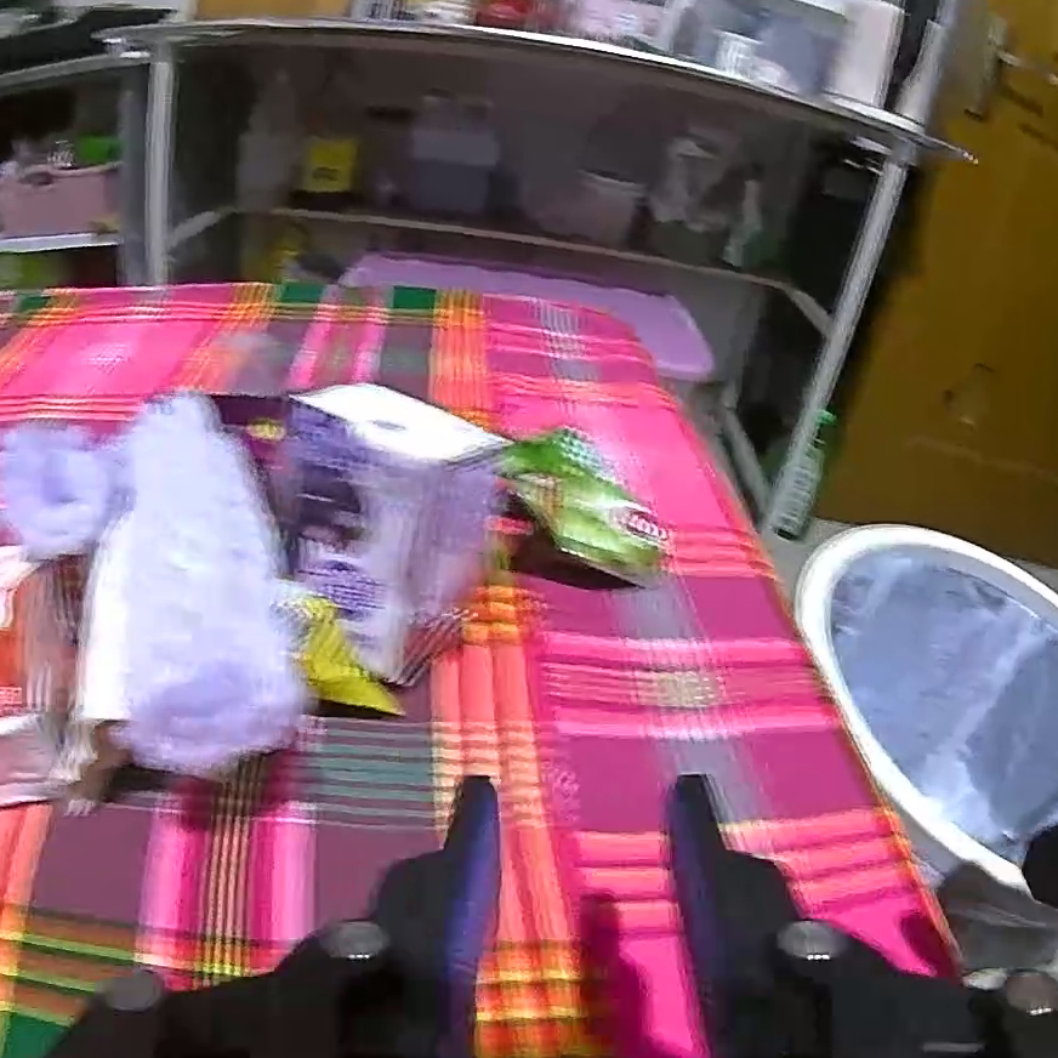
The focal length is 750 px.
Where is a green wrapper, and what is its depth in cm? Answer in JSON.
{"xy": [562, 479], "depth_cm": 25.4}
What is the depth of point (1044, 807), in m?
0.389
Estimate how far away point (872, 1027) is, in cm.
6.3
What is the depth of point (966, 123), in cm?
87.0
